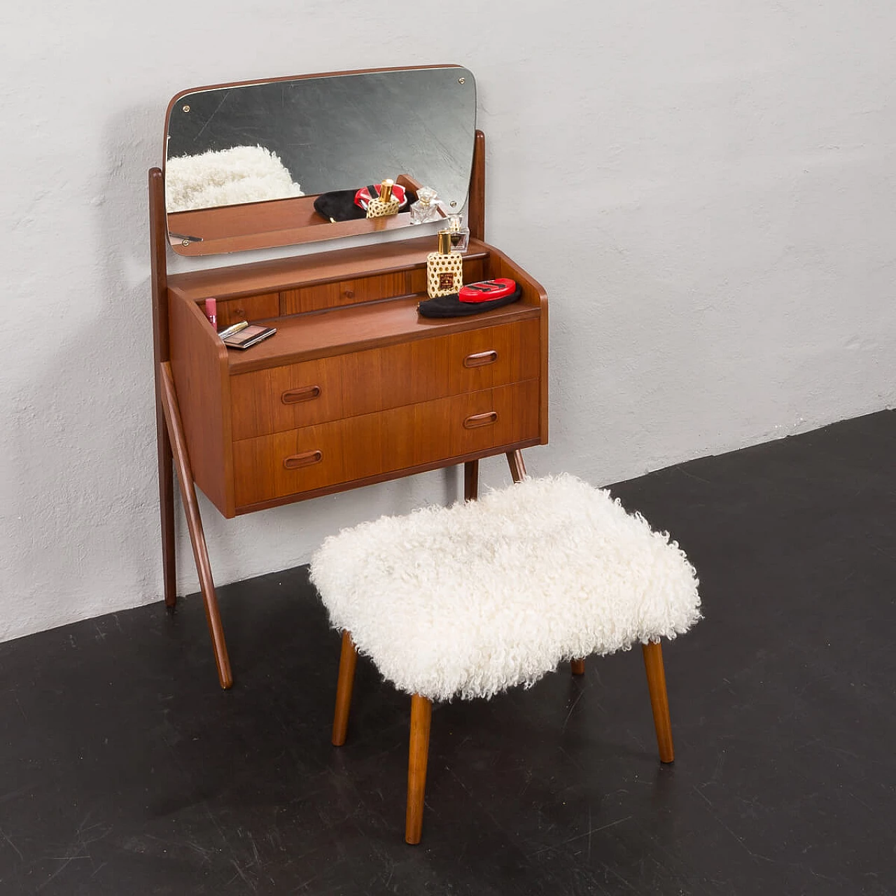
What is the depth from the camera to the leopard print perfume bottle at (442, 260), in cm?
282.4
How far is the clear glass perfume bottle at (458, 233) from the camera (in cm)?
289.3
